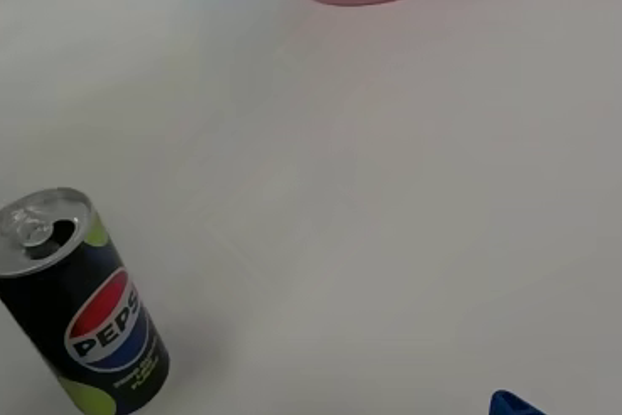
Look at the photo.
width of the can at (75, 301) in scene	0.05 meters.
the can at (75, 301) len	0.11 meters.
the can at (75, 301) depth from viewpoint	0.26 meters.
